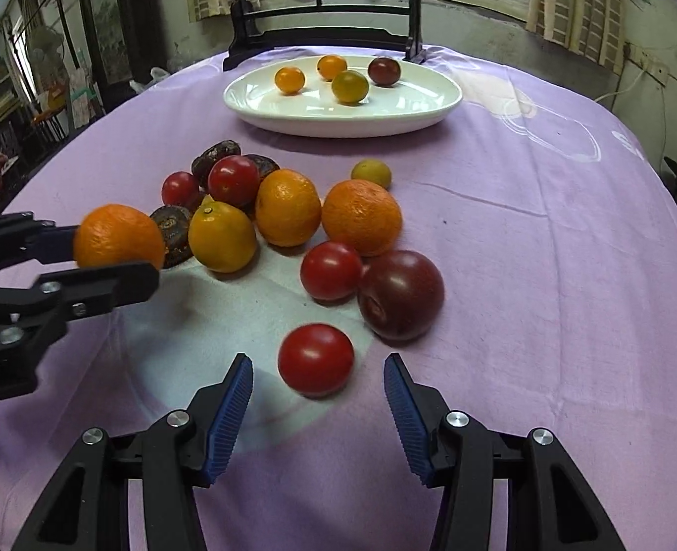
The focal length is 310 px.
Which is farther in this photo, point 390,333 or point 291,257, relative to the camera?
point 291,257

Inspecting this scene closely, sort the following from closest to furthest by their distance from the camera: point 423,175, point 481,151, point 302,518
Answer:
point 302,518
point 423,175
point 481,151

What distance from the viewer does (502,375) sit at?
12.4 centimetres

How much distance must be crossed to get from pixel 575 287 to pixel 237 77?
503 millimetres

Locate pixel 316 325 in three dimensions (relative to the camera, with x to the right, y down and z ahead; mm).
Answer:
(-9, 20, 121)

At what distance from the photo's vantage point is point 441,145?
245mm

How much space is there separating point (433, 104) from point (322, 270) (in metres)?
0.262

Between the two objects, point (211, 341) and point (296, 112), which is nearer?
point (211, 341)

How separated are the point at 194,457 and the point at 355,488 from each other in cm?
6.9

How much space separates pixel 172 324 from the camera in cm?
14.5

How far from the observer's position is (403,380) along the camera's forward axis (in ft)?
0.320

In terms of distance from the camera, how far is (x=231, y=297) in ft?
0.511

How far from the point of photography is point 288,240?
16.2cm

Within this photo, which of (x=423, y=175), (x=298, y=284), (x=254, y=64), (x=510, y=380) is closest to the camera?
(x=510, y=380)

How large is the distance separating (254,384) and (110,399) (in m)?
0.082

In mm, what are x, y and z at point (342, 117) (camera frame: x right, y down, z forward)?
(4, -114, 201)

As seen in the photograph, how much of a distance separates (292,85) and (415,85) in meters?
0.151

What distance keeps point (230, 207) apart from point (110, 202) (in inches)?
6.84

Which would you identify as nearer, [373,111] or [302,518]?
[302,518]

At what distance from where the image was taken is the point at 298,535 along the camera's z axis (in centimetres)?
8.6

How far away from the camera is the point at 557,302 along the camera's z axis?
5.76 inches

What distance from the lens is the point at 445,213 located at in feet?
0.628

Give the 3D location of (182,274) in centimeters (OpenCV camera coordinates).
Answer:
(-9.3, -0.1, 16.5)
